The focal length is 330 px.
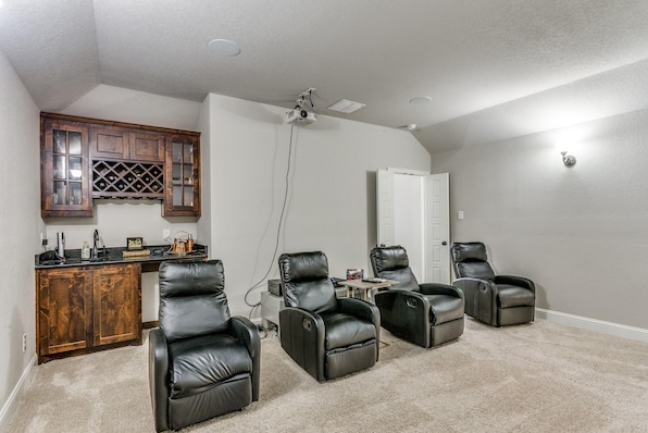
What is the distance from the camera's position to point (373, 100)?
4.28 meters

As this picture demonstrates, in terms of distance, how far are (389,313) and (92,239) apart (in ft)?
11.9

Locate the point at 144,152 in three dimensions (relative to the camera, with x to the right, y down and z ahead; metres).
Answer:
(-2.20, -0.78, 4.13)

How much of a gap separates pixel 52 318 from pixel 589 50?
5609 millimetres

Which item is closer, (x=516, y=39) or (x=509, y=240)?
(x=516, y=39)

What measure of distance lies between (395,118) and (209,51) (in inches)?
115

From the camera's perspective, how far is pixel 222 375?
7.51ft

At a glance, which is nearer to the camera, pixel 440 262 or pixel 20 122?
pixel 20 122

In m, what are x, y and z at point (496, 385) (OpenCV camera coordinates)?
(1.43, 1.40, 2.71)

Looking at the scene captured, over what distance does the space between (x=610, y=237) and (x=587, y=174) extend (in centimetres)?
81

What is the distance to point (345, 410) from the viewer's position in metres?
2.41

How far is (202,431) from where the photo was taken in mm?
2219

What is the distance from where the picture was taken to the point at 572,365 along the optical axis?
3052 millimetres

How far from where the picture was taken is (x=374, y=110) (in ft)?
15.3

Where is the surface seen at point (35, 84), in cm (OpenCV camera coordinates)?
(-255, -117, 300)

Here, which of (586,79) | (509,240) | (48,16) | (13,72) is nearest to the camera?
(48,16)

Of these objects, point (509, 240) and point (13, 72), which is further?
point (509, 240)

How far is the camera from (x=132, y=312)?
11.9 ft

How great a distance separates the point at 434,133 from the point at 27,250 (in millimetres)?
5419

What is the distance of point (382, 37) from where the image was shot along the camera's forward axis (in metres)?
2.77

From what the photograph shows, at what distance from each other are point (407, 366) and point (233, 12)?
331 centimetres

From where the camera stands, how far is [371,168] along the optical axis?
5391 mm

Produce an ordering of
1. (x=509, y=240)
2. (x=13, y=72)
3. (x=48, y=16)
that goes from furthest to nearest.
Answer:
(x=509, y=240) → (x=13, y=72) → (x=48, y=16)
